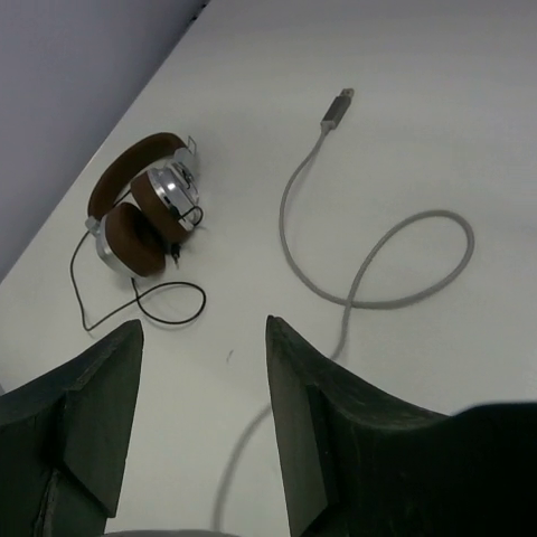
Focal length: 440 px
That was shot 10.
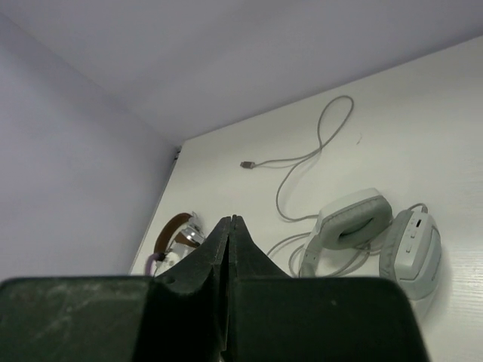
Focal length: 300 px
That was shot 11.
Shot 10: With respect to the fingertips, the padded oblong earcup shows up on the left side of the frame.
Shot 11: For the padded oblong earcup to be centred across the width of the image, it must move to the left.
